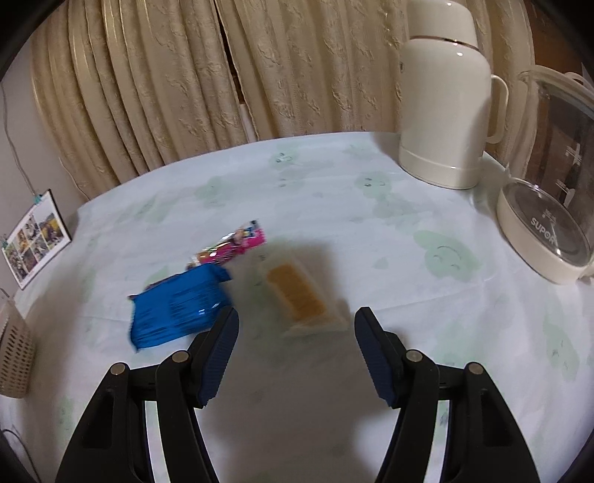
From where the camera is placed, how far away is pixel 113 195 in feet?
1.177

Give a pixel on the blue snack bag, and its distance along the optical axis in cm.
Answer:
(178, 308), 14.5 cm

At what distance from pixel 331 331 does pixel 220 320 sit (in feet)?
0.243

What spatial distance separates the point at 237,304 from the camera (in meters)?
0.166

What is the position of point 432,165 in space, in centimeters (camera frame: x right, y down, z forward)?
(16.0, -10.2, 22.0)

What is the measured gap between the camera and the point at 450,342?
11.4 centimetres

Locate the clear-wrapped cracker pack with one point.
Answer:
(302, 293)

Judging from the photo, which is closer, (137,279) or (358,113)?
(137,279)

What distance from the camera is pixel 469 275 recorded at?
0.470 feet

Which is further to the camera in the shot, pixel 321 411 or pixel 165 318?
pixel 165 318

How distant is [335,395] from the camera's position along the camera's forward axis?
111mm

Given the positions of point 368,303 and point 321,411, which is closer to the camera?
point 321,411

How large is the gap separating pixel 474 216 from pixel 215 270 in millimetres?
257

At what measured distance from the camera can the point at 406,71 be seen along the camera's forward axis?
0.174 metres

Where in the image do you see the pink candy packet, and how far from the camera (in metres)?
[232,247], 0.192 metres

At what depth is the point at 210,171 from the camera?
1.098 ft

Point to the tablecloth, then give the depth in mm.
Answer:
[389,230], 193 mm

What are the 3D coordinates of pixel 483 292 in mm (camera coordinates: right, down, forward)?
(144, 31, 129)

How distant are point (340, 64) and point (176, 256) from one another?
0.685 m

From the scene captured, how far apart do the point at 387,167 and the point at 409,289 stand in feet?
0.620

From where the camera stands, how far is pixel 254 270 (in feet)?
0.611
